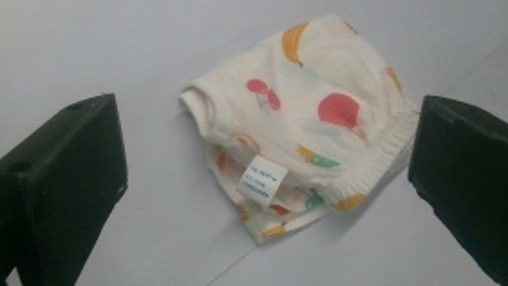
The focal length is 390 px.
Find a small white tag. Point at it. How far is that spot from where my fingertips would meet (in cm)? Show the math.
Where the fingertips would meet: at (257, 138), depth ≈ 10.8 cm
Small white tag: at (263, 180), depth ≈ 21.6 cm
Ahead = object depth - fingertip depth = 21.6 - 10.8 = 10.8 cm
Right of the fingertips ≈ 0.8 cm
Down from the fingertips ≈ 1.8 cm
Distance = √(ahead² + right² + down²) = √(10.8² + 0.8² + 1.8²) = 11.0 cm
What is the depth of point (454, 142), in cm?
8.9
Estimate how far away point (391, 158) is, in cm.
24.2
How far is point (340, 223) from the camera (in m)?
0.248
